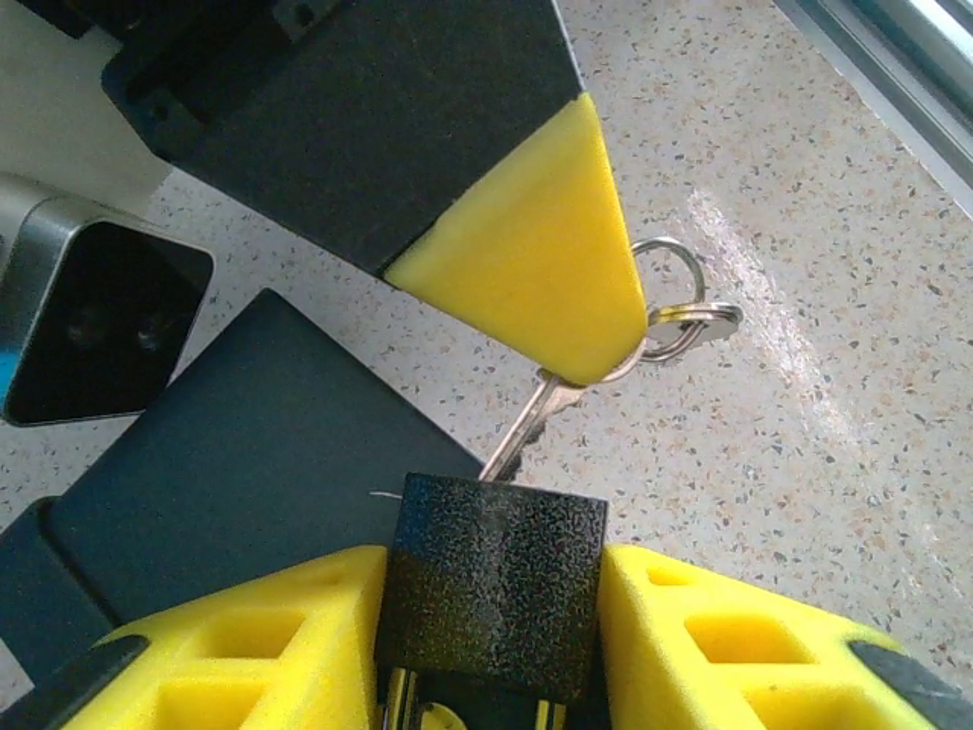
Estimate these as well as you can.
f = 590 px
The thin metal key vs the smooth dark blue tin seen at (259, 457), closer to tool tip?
The thin metal key
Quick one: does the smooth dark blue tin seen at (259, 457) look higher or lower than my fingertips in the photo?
Higher
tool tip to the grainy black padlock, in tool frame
Right: 0 millimetres / up: 8 millimetres / back: 7 millimetres
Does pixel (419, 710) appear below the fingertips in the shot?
Yes
